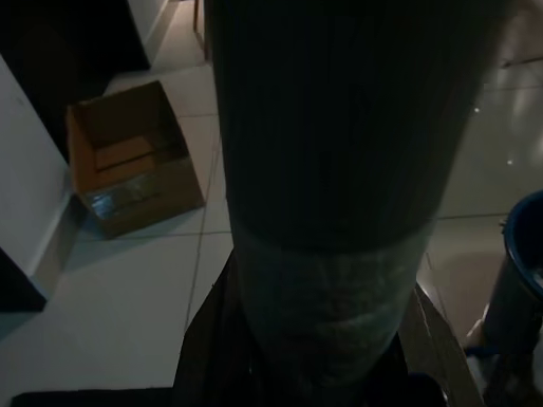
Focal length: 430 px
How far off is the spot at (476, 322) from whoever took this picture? Approximately 33.9 inches.
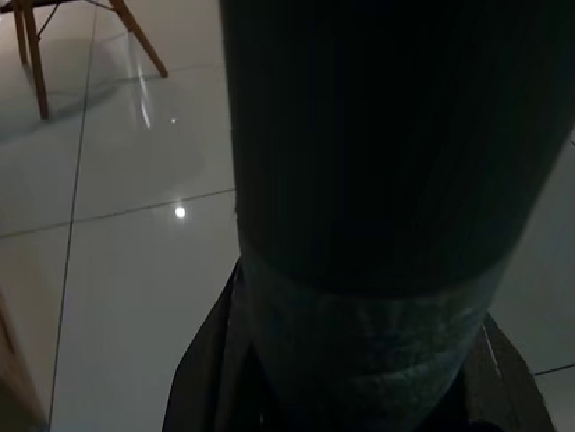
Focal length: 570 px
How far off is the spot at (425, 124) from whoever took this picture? Approximately 1.8 inches.
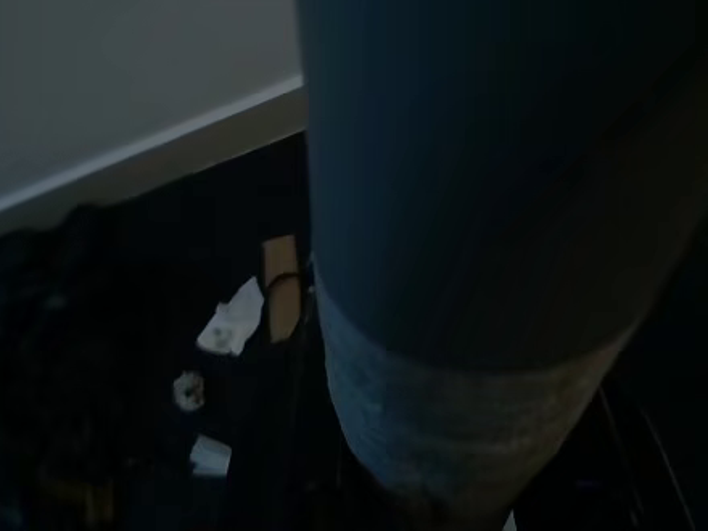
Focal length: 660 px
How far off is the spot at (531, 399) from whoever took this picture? Approximately 2.3 inches.
